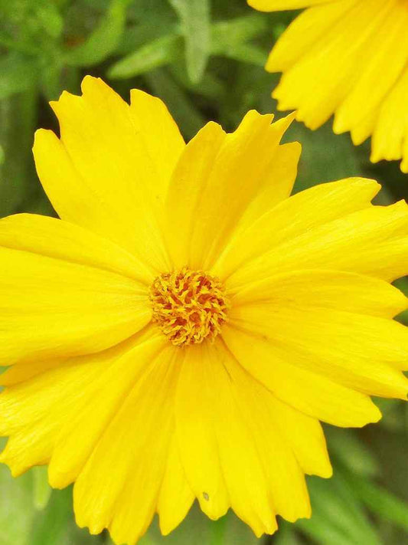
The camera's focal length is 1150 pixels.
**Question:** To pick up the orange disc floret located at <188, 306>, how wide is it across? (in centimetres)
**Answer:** 1.0 centimetres

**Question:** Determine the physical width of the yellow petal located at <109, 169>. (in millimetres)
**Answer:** 18 millimetres

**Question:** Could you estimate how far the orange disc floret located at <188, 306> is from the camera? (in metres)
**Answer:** 0.141 metres

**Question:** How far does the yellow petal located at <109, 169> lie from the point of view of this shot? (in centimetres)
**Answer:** 14.1 centimetres

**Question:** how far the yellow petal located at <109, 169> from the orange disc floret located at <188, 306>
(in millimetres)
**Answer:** 19 millimetres

